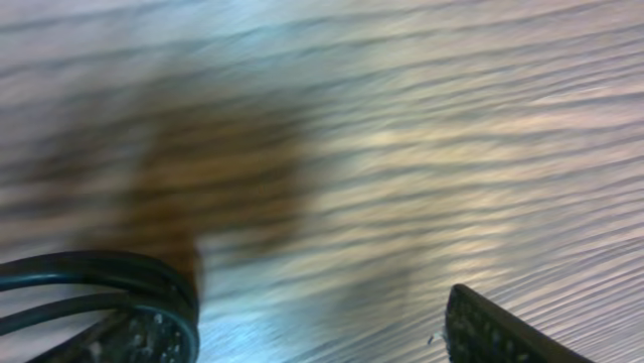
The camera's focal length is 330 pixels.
From the viewpoint of this photo, the spot at 72,45 is 7.8 cm away.
Seen from the camera, the spot at 451,211 lies at a depth of 11.9 cm.
The depth of the spot at 85,325 is 9.2 cm.
Looking through the camera, the spot at 131,71 is about 8.2 cm away.
Seen from the camera, the spot at 165,236 lies at a depth of 9.3 cm.
